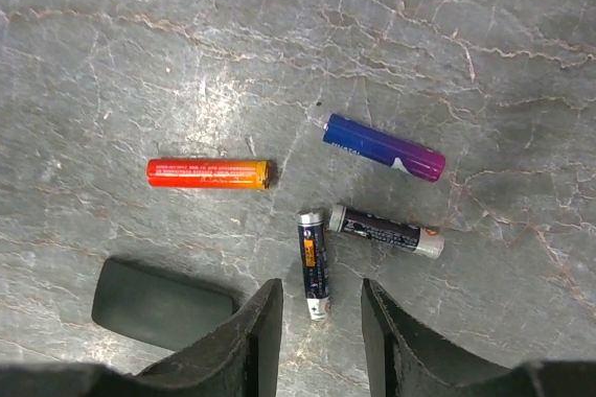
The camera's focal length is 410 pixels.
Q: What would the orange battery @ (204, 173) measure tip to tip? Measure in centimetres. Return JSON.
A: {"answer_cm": 4.3}
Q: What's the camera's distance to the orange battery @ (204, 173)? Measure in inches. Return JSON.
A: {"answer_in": 5.6}
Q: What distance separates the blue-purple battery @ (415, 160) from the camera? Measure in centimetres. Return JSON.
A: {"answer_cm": 13.9}
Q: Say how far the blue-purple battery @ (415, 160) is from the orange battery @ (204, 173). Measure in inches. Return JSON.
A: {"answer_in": 2.9}
